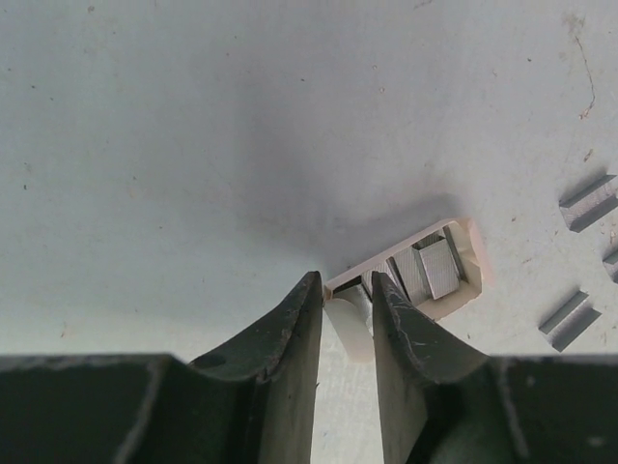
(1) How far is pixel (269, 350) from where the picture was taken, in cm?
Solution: It's roughly 8 centimetres from the lens.
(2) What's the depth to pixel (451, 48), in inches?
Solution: I'd estimate 6 inches.
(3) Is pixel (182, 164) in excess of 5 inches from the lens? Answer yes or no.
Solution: Yes
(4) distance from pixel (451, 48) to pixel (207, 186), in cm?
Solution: It's about 10 centimetres.
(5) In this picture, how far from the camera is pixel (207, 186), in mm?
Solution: Its depth is about 152 millimetres.
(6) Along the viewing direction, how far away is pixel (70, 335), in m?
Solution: Maybe 0.16 metres.
